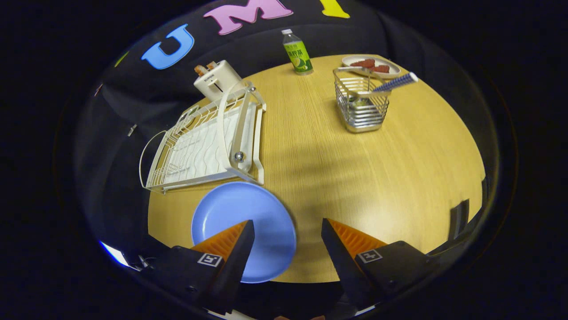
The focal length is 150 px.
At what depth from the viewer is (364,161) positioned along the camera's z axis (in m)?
0.212

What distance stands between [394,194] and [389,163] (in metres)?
0.058

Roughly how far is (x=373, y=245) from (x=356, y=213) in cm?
10.9

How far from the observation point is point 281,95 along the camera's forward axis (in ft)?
1.207

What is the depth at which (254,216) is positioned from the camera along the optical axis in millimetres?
217

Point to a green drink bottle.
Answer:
(297, 53)

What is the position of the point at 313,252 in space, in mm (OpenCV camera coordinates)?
(36, 144, 173)

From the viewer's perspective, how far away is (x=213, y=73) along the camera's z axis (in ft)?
0.990

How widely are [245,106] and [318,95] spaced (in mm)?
187

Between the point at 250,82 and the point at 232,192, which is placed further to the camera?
the point at 250,82

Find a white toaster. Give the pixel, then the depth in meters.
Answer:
[217,79], 0.320 meters

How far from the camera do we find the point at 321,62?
0.414 metres

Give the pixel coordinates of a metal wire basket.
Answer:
(362, 104)

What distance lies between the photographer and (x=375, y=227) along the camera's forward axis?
0.527 feet

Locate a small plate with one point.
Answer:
(349, 60)

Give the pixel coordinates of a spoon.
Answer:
(390, 85)

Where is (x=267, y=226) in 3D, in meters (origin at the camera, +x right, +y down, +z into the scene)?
(-0.030, 0.106, 0.202)

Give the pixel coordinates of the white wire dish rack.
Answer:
[204,144]

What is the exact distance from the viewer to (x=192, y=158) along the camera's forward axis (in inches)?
13.91

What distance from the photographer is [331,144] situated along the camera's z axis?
24.8 cm

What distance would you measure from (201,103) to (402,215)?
84.6 centimetres

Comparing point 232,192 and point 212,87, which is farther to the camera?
point 212,87

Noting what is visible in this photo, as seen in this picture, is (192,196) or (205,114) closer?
(192,196)
